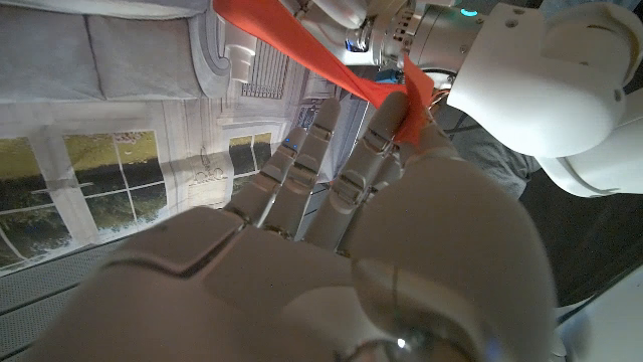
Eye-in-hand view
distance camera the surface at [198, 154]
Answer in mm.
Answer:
approximately 641 millimetres
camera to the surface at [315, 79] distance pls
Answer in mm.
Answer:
approximately 809 millimetres
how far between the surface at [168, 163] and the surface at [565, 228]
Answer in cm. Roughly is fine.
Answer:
approximately 202 centimetres
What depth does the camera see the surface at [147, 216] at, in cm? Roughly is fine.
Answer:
approximately 60 centimetres
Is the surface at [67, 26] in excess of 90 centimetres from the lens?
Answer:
no
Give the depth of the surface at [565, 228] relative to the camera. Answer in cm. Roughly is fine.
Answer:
approximately 135 centimetres
